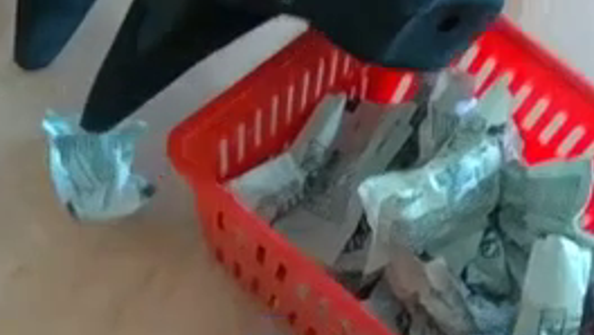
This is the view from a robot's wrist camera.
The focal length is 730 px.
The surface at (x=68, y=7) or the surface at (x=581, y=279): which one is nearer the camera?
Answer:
the surface at (x=581, y=279)
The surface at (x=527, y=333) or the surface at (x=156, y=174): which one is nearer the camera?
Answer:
the surface at (x=527, y=333)
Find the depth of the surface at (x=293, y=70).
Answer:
0.205 m
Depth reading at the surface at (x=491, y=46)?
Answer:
0.226 m
